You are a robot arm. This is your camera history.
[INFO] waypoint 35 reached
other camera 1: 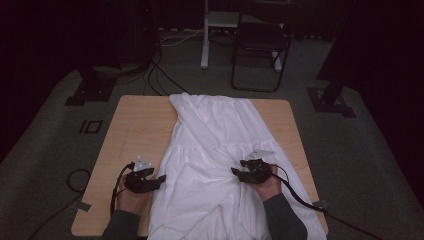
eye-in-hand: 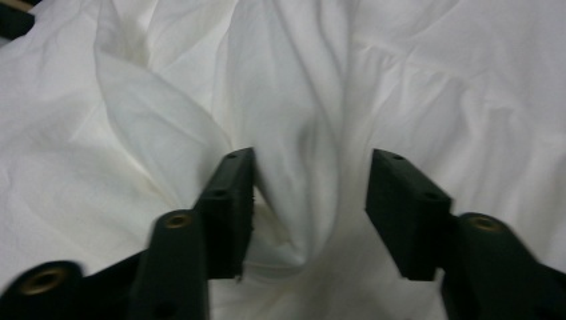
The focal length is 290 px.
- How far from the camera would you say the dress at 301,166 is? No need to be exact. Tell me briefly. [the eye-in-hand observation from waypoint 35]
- Around 11 cm.
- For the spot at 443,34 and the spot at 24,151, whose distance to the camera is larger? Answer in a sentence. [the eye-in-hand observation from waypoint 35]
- It would be the spot at 443,34.
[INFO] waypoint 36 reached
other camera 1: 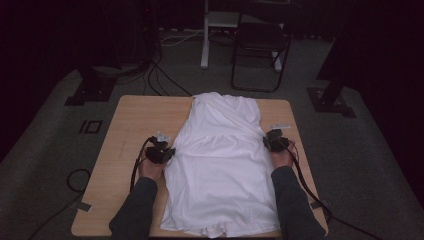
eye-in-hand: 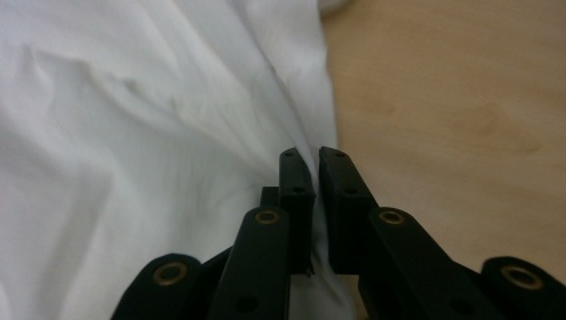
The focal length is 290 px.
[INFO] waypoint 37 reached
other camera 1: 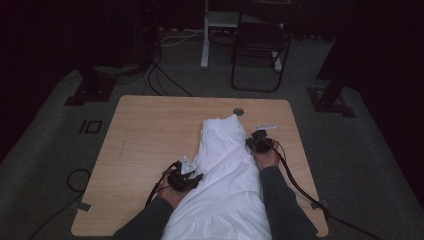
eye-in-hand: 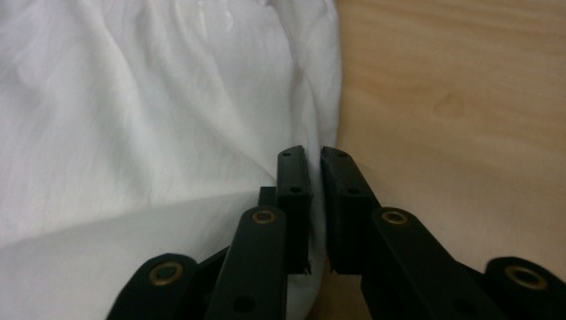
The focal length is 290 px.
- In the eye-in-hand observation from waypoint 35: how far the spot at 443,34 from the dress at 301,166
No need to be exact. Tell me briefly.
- Close to 17 cm.
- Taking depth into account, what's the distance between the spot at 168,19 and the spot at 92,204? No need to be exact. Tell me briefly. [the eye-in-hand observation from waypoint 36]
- roughly 11 cm
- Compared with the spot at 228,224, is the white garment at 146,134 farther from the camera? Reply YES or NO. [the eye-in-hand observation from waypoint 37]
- YES.
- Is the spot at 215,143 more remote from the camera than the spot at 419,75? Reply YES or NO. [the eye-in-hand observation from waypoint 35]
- NO.
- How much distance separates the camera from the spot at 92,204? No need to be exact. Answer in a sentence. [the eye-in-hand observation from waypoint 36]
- That's 11 cm.
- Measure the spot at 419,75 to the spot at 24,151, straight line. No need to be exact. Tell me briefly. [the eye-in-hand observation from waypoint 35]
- About 24 cm apart.
